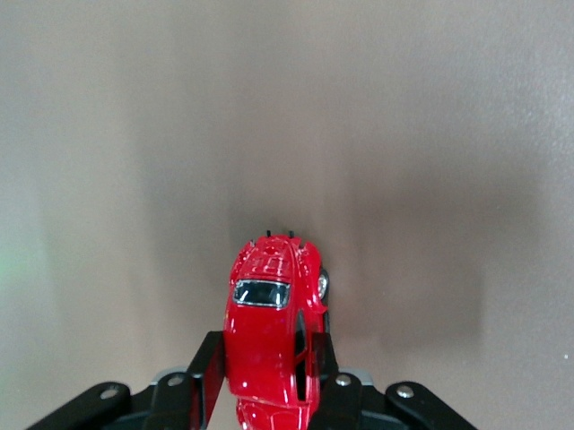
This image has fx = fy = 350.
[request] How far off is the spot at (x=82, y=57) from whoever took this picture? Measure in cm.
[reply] Looks like 21.1 cm.
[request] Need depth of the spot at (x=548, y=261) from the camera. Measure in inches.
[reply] 5.0 in from the camera.
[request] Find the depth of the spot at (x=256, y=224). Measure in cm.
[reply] Estimated at 17.7 cm.
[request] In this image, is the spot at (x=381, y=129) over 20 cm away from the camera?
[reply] No.
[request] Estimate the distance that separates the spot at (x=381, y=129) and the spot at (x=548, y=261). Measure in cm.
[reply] Roughly 7.9 cm in a straight line.
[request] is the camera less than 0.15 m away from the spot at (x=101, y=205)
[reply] No.
